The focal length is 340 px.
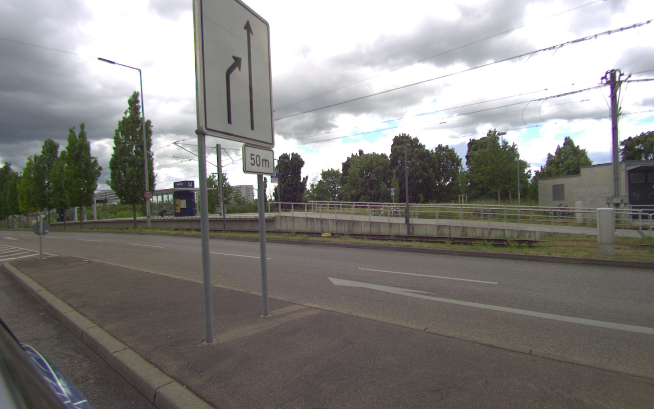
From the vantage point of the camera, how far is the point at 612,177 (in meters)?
23.5

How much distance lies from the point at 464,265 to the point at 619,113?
16543 millimetres

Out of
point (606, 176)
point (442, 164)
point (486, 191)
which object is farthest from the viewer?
point (442, 164)

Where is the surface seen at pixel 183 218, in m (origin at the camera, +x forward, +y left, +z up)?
(31.30, 12.77, -1.34)

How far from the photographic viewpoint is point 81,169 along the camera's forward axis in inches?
1258

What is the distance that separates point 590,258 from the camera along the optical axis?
811 cm

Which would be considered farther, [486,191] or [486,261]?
[486,191]

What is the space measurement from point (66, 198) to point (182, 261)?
1319 inches

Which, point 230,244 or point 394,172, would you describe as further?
point 394,172

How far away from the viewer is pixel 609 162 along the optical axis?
23.6 m

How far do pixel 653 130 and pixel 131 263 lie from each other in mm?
55664

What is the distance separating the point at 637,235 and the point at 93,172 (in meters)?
39.9

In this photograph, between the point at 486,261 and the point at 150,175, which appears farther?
the point at 150,175

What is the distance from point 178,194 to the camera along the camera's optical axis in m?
35.1

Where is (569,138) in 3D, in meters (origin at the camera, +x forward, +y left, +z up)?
(41.00, -29.88, 7.57)

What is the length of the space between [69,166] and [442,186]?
4417cm

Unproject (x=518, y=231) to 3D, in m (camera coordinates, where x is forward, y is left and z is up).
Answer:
(14.95, -8.65, -1.20)

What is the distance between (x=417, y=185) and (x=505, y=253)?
3400cm

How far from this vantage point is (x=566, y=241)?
490 inches

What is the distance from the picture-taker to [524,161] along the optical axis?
28.5 meters

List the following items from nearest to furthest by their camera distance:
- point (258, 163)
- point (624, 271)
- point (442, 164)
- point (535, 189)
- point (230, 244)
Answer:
point (258, 163) → point (624, 271) → point (230, 244) → point (535, 189) → point (442, 164)

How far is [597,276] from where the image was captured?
6693mm

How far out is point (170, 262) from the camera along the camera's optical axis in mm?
9790
